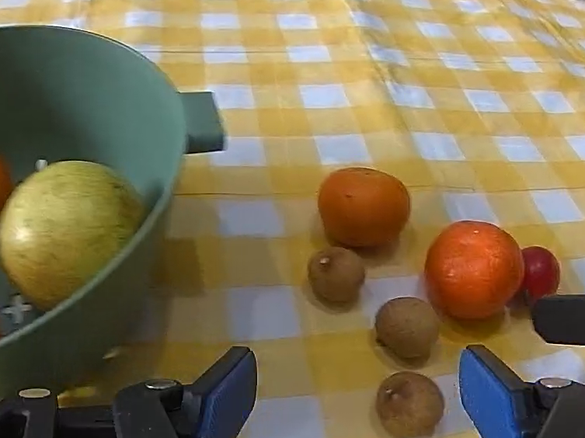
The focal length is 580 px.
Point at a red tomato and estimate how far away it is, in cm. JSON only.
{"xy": [541, 271], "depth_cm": 27.2}
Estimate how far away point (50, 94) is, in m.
0.258
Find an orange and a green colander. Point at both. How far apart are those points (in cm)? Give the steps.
Orange: at (472, 271), depth ≈ 24.6 cm
Green colander: at (33, 92), depth ≈ 25.6 cm
Gap across the image ≈ 23.0 cm
Depth gap = 25.6 - 24.6 = 1.0 cm
Distance = sqrt(gap across the image^2 + depth gap^2) = sqrt(23.0^2 + 1.0^2) = 23.0 cm
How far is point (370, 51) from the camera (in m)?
0.432
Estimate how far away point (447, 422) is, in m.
0.227
